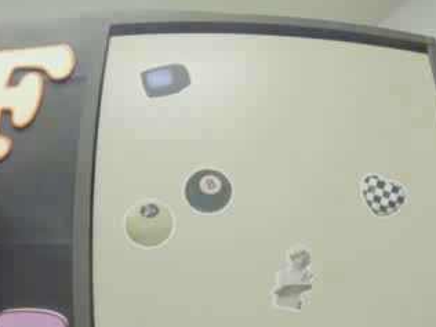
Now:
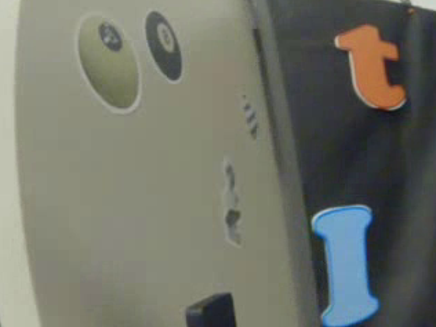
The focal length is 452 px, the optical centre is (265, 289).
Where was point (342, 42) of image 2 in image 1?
out of view
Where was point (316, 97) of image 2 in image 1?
hidden
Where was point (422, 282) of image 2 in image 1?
out of view
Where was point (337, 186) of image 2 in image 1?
out of view
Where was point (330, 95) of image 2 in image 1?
out of view
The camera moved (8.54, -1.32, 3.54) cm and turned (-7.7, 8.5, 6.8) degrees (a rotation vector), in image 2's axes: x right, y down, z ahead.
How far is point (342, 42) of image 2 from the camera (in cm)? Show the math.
Same point in image 1: out of view, so can't triangulate
Depth by eye ~ 100.6 cm
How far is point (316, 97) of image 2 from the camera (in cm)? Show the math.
Same point in image 1: hidden, so can't triangulate
Depth by eye ~ 98.3 cm
